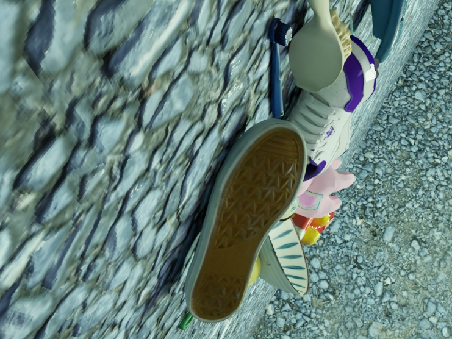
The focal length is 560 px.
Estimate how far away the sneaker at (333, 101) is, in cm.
72.1
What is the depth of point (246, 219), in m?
0.57
